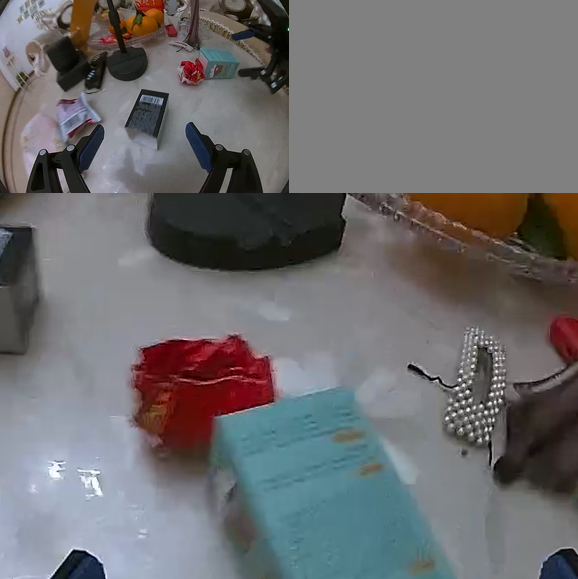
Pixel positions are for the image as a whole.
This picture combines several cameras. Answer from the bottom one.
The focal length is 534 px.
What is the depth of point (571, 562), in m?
0.096
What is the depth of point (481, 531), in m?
0.215
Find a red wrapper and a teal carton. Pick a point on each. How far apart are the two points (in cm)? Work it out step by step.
Red wrapper: pixel (202, 388), depth ≈ 17.8 cm
Teal carton: pixel (337, 527), depth ≈ 14.5 cm
Gap in the image plane ≈ 6.0 cm
Depth gap = 17.8 - 14.5 = 3.3 cm
Straight-line distance = √(gap in the image plane² + depth gap²) = √(6.0² + 3.3²) = 6.8 cm
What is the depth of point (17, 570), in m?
0.156
